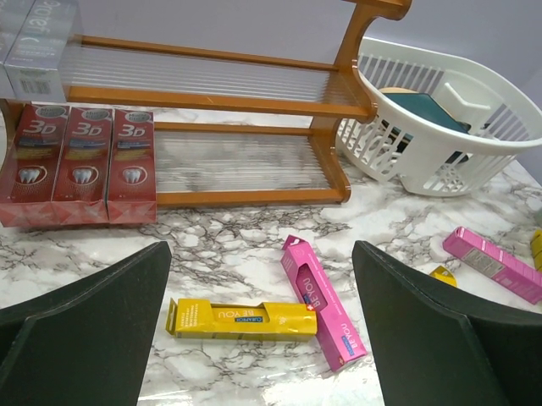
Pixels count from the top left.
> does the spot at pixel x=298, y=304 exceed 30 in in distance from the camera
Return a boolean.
False
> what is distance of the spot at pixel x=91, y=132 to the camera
I'd estimate 18.2 in.
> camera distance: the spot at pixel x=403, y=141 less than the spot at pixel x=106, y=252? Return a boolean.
False
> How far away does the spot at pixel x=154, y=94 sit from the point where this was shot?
Depth: 15.4 in.
